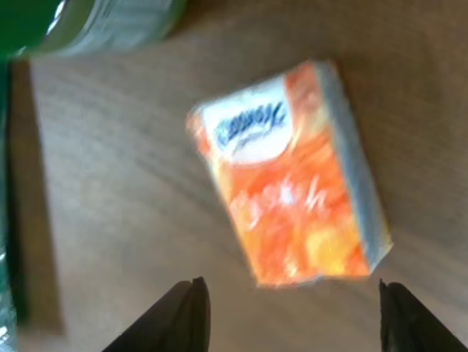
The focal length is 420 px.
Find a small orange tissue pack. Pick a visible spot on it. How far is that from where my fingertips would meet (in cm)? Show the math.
Where the fingertips would meet: at (282, 307), depth ≈ 9.5 cm
Small orange tissue pack: at (274, 132), depth ≈ 13.5 cm
Ahead = object depth - fingertip depth = 13.5 - 9.5 = 4.0 cm
Right of the fingertips ≈ -0.3 cm
Down from the fingertips ≈ -4.1 cm
Total distance = √(ahead² + right² + down²) = √(4.0² + (-0.3)² + (-4.1)²) = 5.7 cm
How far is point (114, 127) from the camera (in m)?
0.20
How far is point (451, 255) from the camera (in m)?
0.15
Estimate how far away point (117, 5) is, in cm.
12.8
